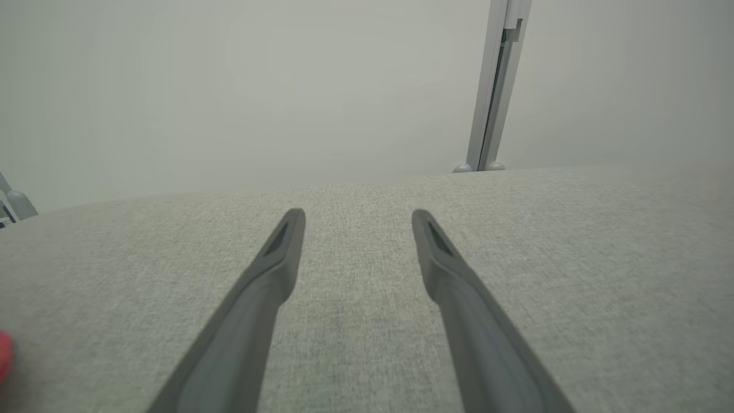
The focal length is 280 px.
### Tell me how far into the scene the vertical post at (496, 86) sits, measured from the camera. Roughly is fine.
517 millimeters

### For this photo, is the spot at pixel (592, 65) or the spot at pixel (479, 297) closer to the camera?
the spot at pixel (479, 297)

### Is the distance from the camera to the spot at pixel (598, 336) greater than the distance to the spot at pixel (535, 76)?
no

### Order the spot at pixel (164, 188) and the spot at pixel (612, 217) by distance to the camera: which is closest?
the spot at pixel (612, 217)

### How far from the camera would you say the spot at pixel (101, 388) is? Roughly is fine.
106 millimeters

### Can you estimate how far the spot at pixel (164, 188) is from the vertical post at (496, 86)? Roughly is fine.
683 millimeters

